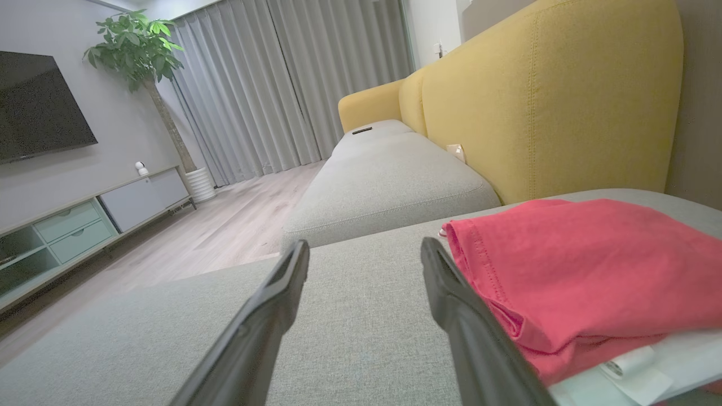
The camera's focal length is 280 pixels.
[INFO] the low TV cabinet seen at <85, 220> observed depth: 72.4 in
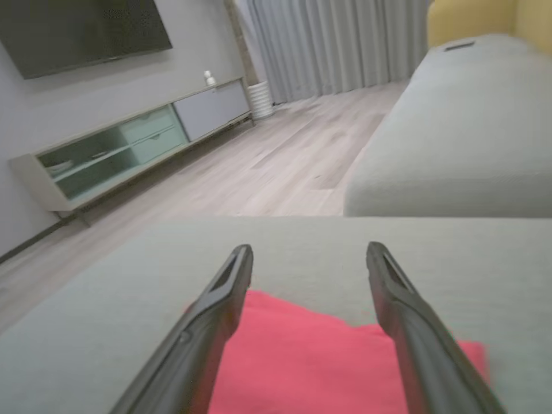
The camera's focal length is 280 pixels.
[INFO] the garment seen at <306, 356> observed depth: 7.4 in
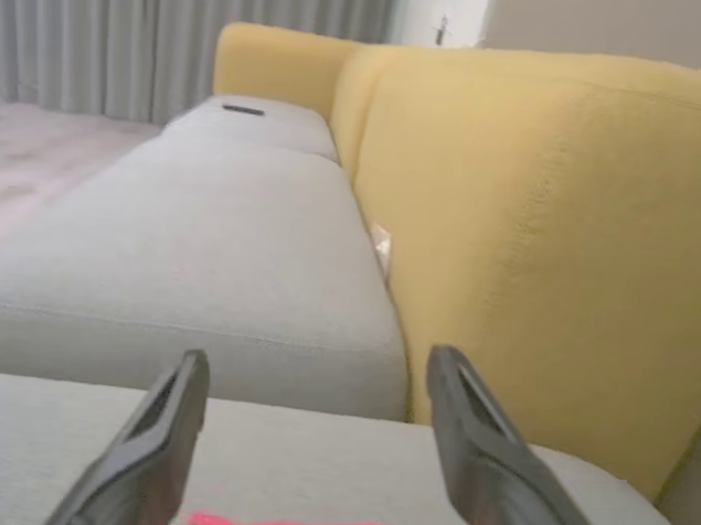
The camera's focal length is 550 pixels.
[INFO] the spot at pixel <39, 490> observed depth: 11.2 in
